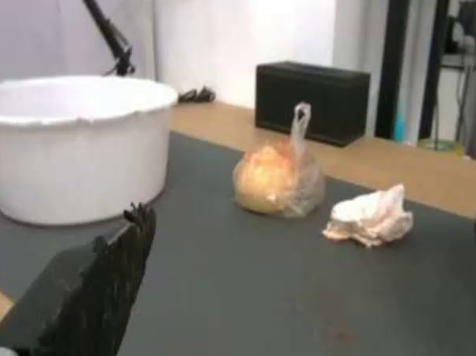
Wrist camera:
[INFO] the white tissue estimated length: 9.5cm
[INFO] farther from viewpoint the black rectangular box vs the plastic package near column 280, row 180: the black rectangular box
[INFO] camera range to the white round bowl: 37.6cm
